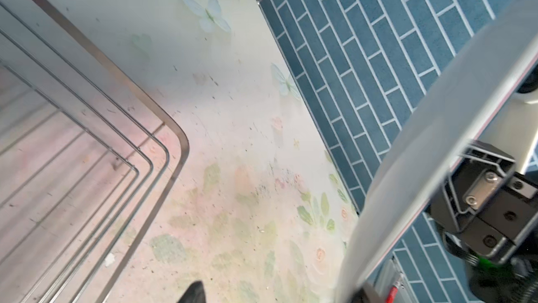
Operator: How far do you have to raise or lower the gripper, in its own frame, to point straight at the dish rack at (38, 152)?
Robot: 5.7 centimeters down
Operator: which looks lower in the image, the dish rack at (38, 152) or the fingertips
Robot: the fingertips
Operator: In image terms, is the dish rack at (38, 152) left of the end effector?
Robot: yes
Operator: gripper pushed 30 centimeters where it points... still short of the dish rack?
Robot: no
